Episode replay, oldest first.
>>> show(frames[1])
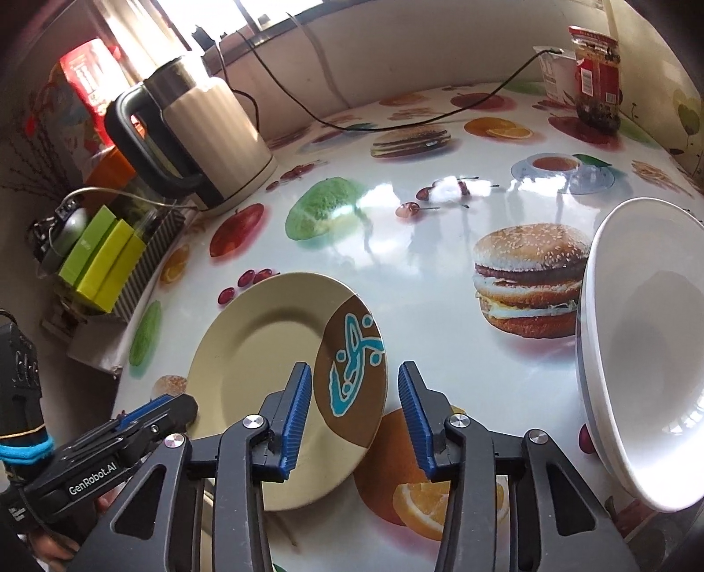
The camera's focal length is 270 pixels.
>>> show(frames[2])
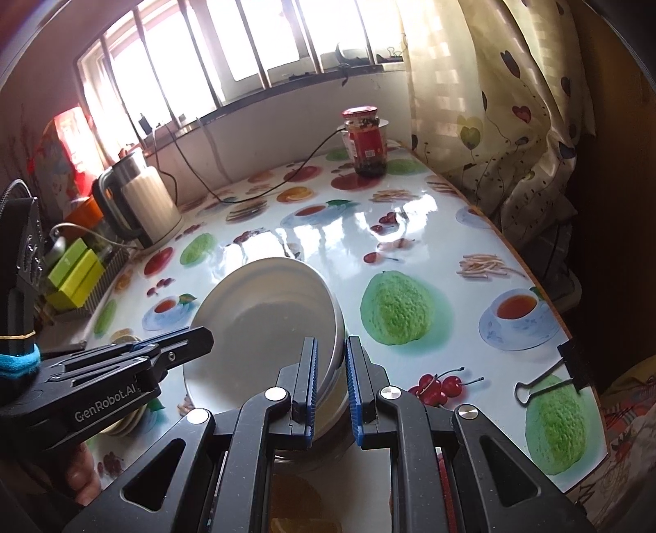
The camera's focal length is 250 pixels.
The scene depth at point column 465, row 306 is 218 millimetres.
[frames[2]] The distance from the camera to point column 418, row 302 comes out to 238 millimetres.
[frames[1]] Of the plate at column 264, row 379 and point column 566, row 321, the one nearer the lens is point column 566, row 321.
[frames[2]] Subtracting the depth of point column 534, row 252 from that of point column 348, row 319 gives -231 millimetres.
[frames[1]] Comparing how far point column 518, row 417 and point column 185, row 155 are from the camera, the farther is point column 185, row 155.
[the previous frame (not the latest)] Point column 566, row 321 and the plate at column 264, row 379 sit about 180 millimetres from each other.
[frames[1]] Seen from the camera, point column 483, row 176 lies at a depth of 192 millimetres.
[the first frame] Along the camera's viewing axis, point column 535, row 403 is 101 millimetres out.
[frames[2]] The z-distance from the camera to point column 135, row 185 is 402 millimetres.
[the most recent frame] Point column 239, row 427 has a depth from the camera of 61 millimetres.
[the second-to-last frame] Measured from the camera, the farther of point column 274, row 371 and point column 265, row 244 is point column 265, row 244.
